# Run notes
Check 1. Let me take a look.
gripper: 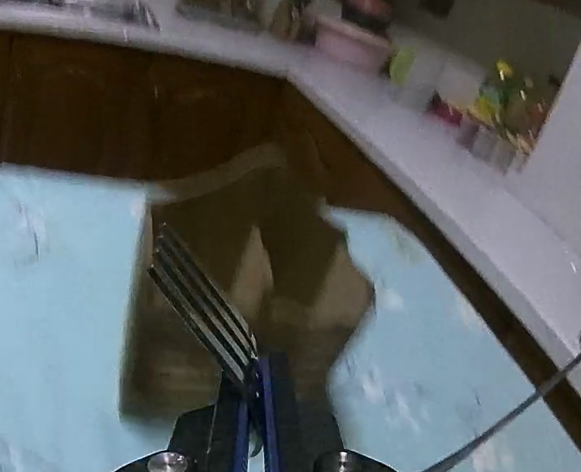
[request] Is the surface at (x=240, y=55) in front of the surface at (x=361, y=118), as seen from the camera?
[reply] no
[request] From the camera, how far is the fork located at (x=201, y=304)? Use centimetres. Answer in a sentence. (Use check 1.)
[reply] The depth is 10.3 cm.
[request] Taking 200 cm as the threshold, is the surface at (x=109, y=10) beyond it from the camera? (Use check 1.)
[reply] no
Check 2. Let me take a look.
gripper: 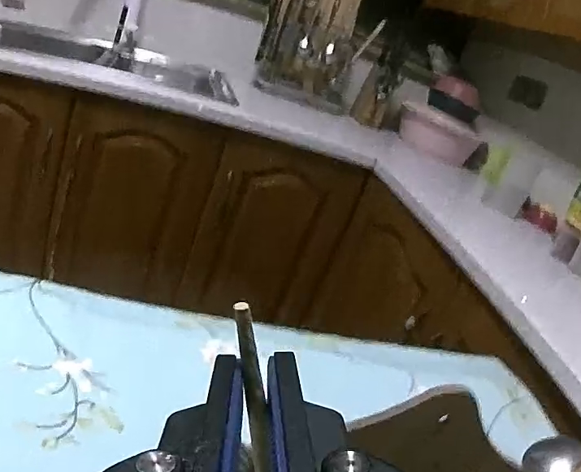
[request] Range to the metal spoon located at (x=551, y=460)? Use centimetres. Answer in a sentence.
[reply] The depth is 21.1 cm.
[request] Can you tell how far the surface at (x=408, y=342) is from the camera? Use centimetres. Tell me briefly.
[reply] Estimated at 91.3 cm.
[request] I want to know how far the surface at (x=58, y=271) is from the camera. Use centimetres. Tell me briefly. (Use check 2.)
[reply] Approximately 117.3 cm.
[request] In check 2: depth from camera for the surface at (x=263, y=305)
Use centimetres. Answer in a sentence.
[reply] Its depth is about 135.5 cm.
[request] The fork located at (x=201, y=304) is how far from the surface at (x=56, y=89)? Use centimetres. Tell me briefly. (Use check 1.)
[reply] Close to 121.5 cm.
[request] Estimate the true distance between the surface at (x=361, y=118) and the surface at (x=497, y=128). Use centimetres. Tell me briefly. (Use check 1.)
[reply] Roughly 33.2 cm in a straight line.
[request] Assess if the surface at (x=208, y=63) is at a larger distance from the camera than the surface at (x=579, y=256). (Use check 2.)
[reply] yes
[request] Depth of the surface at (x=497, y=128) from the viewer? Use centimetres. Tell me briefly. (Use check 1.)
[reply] Around 108.3 cm.
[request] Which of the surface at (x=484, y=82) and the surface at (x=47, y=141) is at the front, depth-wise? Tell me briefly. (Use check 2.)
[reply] The surface at (x=47, y=141).
